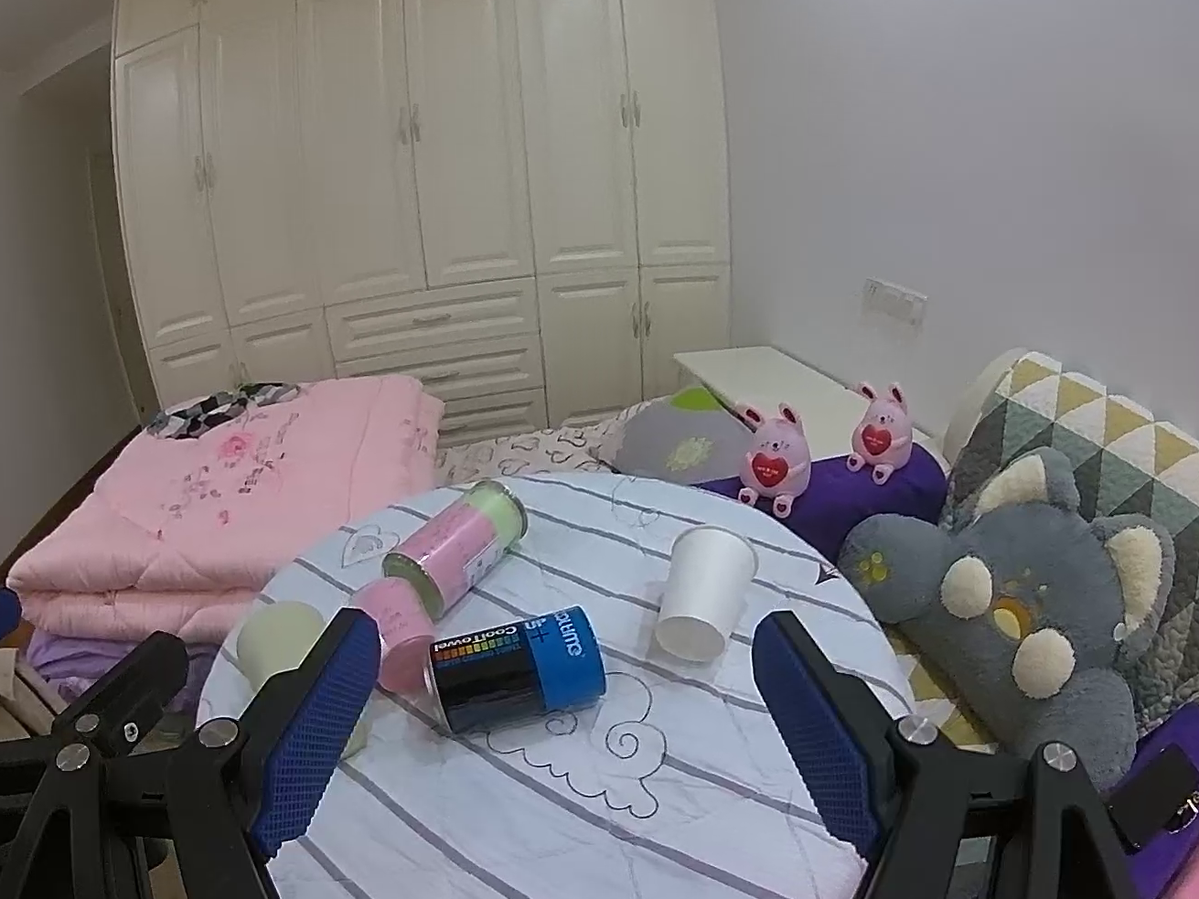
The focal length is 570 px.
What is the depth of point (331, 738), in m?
0.09
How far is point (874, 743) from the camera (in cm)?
7.1
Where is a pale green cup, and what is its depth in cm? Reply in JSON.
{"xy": [278, 637], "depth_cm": 34.2}
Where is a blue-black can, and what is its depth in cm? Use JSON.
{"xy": [519, 667], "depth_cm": 33.6}
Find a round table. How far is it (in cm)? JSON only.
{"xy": [573, 850], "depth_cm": 26.7}
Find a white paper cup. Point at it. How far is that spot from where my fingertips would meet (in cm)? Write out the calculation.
Where the fingertips would meet: pixel (567, 626), depth: about 12.9 cm
White paper cup: pixel (704, 593), depth: about 38.5 cm
Forward = object depth - fingertip depth = 38.5 - 12.9 = 25.6 cm
Right of the fingertips: about 10.0 cm
Down from the fingertips: about 5.0 cm
Straight-line distance = sqrt(forward^2 + right^2 + down^2) = sqrt(25.6^2 + 10.0^2 + 5.0^2) = 27.9 cm
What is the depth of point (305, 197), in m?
1.70
